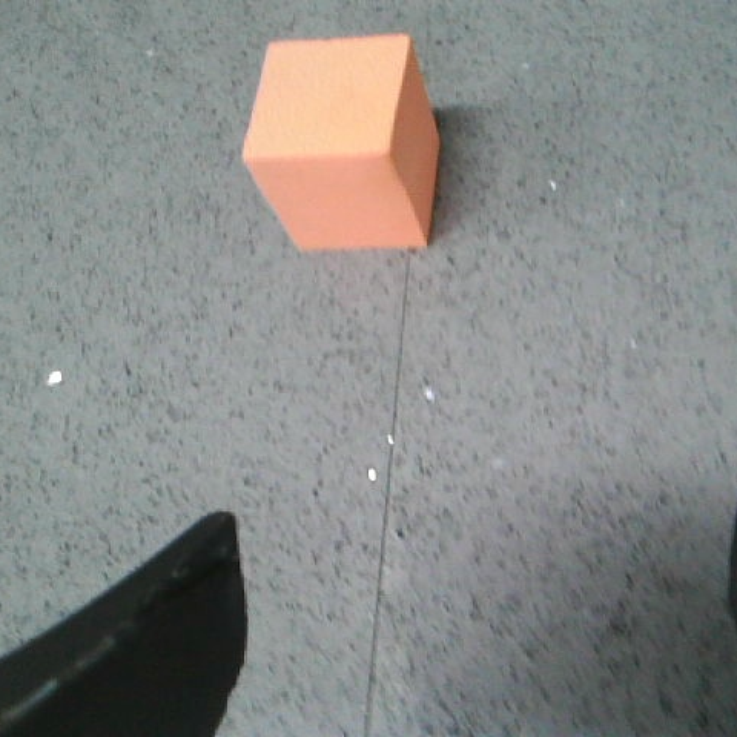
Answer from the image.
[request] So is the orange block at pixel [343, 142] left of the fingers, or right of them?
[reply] Should be left.
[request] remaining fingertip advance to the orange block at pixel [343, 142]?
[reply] 19.6 centimeters ahead.
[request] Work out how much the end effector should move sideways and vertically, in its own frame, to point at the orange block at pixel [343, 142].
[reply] You'd move 5.3 centimeters left and 4.4 centimeters up.
